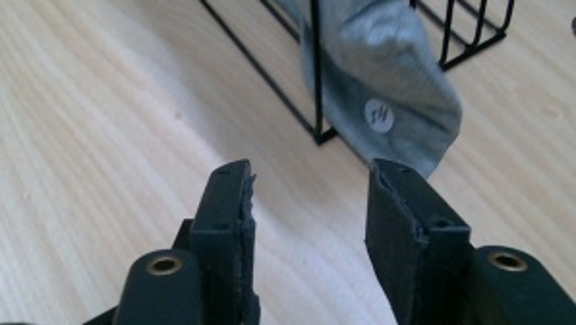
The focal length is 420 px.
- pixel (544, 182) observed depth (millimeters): 225
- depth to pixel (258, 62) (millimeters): 229
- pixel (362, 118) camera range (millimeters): 211
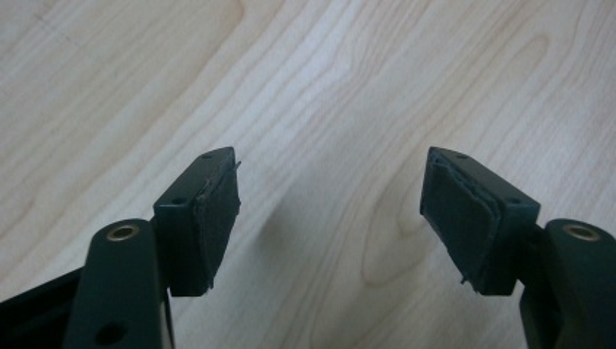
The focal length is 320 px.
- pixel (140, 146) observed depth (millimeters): 136
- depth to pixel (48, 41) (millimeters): 164
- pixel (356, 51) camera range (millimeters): 141
